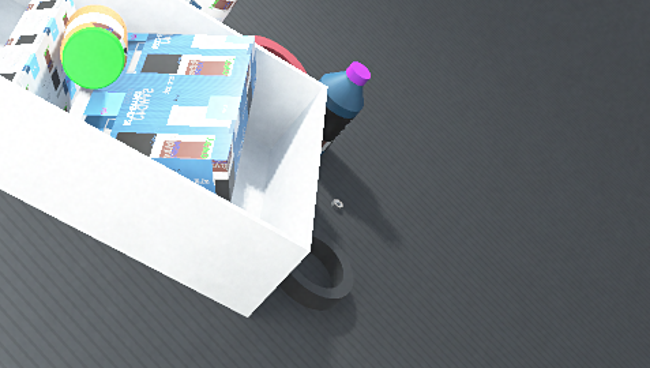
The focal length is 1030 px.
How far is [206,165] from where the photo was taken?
1.019 m

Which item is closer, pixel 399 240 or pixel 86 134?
pixel 86 134

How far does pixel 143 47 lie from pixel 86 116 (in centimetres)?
14.6

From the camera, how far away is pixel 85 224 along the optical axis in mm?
1030

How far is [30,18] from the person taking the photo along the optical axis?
107.0 centimetres

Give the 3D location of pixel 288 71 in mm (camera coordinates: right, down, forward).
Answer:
(-45, -137, 1249)

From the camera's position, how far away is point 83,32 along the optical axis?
3.288 ft

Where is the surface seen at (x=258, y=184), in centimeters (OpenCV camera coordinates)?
(-8.2, 0.1, 125.7)

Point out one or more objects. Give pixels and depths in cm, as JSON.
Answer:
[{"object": "box", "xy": [181, 104], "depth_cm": 108.8}, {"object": "jar", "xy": [94, 47], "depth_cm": 100.9}]

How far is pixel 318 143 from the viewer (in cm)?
117.1

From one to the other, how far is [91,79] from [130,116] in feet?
0.217

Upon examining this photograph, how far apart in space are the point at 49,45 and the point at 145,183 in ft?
0.621

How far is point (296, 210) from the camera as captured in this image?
43.79 inches

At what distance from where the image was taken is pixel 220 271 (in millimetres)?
1059

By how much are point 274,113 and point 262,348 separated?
13.09 inches

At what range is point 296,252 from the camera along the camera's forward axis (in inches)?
40.78
